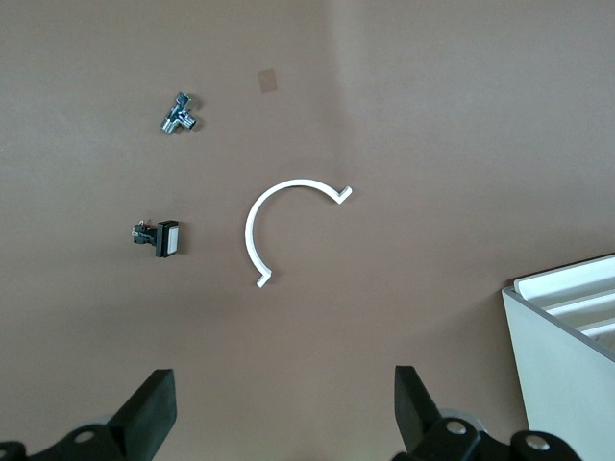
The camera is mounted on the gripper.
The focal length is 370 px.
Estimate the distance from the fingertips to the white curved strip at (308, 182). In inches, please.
15.7 in
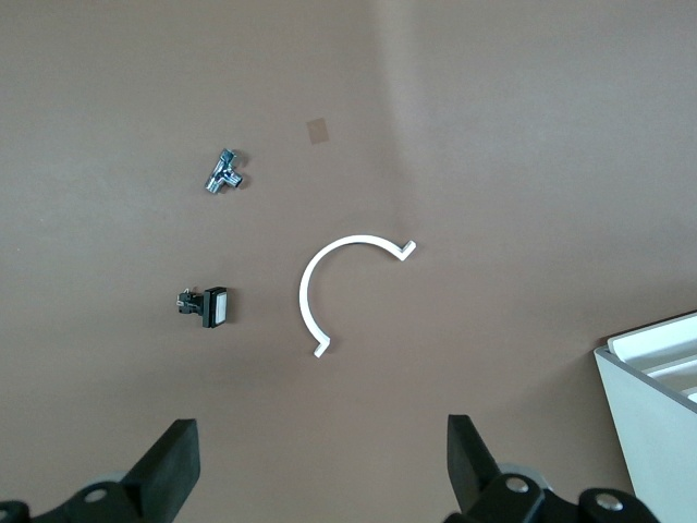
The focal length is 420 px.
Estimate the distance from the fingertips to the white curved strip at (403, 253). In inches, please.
15.8 in
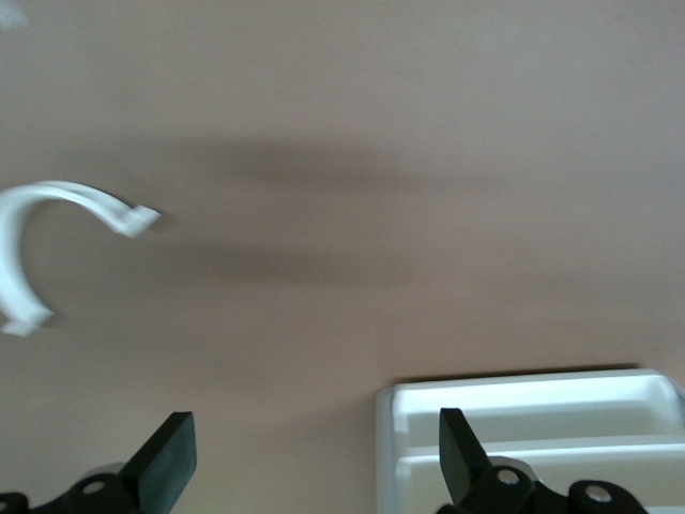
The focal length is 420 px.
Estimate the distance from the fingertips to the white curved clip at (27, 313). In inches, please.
15.8 in
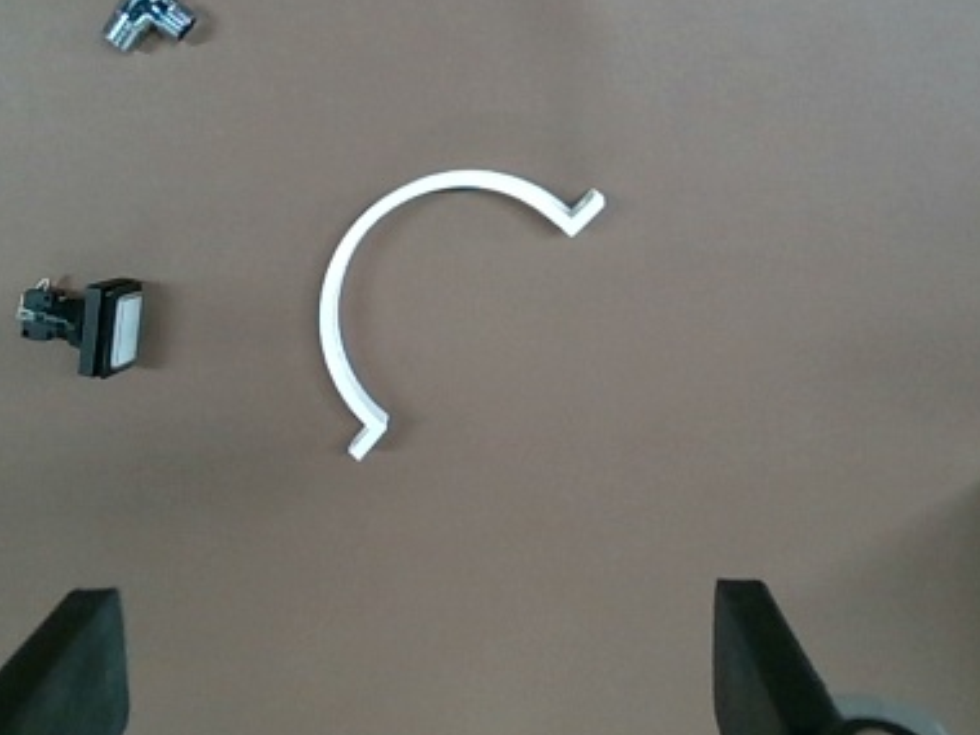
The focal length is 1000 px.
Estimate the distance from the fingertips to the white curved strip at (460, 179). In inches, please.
15.5 in
